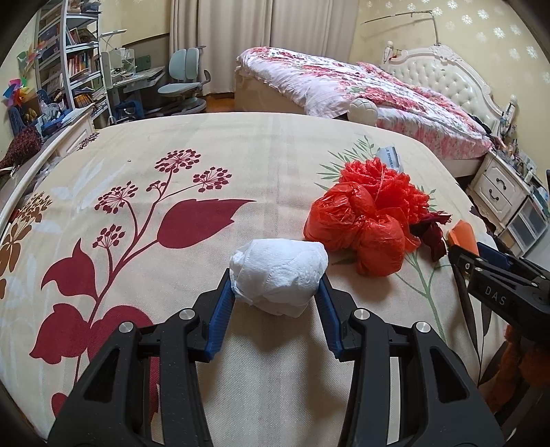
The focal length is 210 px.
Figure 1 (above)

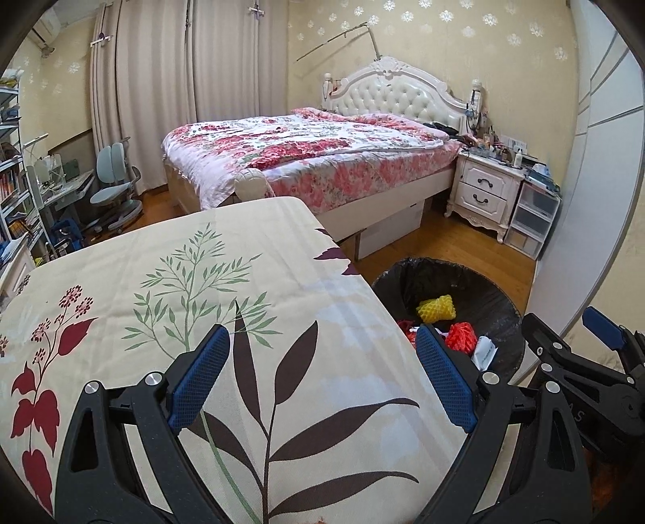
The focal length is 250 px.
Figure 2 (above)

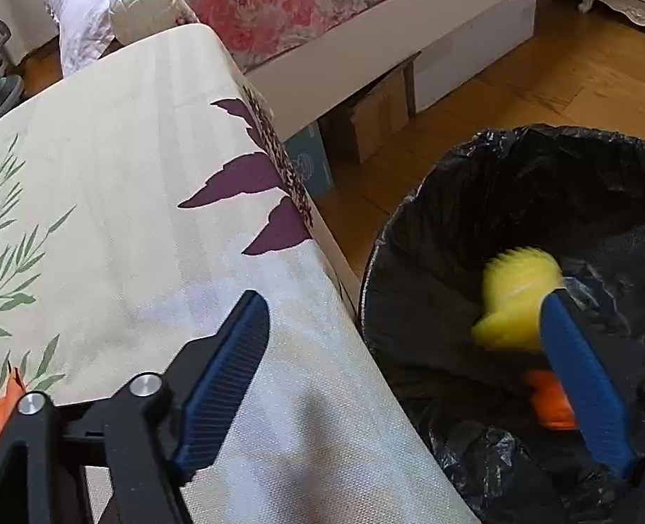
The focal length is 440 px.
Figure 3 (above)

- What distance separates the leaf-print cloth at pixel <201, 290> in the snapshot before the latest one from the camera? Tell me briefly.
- Looks like 26.7 centimeters.
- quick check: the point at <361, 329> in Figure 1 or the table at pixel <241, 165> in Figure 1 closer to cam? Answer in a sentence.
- The nearer one is the point at <361, 329> in Figure 1.
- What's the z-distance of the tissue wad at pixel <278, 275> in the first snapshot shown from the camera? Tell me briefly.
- 9.1 centimeters or so.
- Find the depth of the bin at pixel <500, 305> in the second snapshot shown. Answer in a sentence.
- That's 35.0 centimeters.
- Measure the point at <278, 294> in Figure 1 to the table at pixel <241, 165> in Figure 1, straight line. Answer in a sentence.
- The distance is about 16.7 centimeters.
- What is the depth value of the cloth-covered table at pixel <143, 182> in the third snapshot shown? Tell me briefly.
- Around 20.8 centimeters.
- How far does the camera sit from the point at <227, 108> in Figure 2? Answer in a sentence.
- It's 241.5 centimeters away.
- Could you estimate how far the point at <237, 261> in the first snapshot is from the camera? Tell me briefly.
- 9.6 centimeters from the camera.
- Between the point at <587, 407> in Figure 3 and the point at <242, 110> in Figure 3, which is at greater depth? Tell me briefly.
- Looks like the point at <242, 110> in Figure 3.
